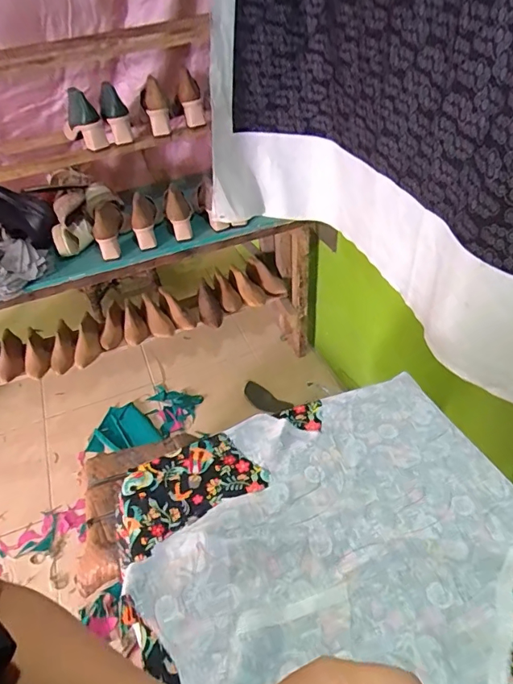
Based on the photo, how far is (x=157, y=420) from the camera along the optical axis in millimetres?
1585

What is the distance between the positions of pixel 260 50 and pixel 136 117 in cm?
38.7

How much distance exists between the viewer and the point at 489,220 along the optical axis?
69.9 cm

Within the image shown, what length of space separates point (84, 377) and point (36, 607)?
4.822 feet

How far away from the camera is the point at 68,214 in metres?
1.210

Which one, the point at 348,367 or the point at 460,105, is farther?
the point at 348,367

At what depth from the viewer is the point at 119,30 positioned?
1243 millimetres

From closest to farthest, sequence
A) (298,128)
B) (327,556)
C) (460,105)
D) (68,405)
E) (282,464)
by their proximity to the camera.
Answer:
(327,556) → (282,464) → (460,105) → (298,128) → (68,405)

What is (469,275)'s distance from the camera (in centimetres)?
76.4

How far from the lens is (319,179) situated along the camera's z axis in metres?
1.270

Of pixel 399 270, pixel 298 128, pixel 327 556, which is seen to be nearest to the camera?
pixel 327 556

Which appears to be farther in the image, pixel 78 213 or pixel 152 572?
pixel 78 213

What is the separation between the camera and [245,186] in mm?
1279

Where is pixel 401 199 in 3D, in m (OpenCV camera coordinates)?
(0.298, -0.292, 0.969)

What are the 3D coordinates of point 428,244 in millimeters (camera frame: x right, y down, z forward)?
(324, -184, 891)

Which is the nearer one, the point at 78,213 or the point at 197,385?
the point at 78,213

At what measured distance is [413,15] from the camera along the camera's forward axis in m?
0.793

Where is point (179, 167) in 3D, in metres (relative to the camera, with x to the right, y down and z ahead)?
(-0.256, -0.582, 1.566)

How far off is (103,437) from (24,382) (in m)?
0.393

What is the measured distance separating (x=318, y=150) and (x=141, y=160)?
1.874 feet

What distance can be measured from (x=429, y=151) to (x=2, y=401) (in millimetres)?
1572

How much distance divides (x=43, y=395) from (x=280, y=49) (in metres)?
1.333

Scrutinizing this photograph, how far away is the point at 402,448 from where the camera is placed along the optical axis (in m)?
0.652
